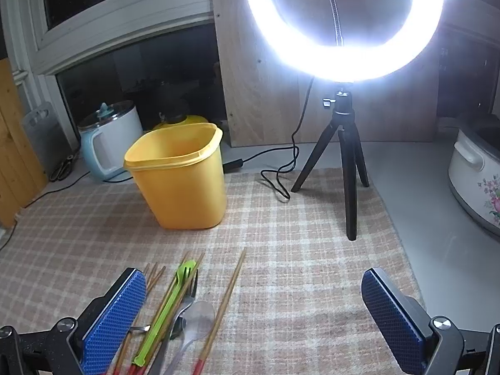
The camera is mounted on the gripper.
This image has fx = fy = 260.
Estimate the camera's range to the black tripod @ column 343, row 113. -> 31.5 centimetres
Not the length, the width: how wide is the yellow tub? -> 13.2 centimetres
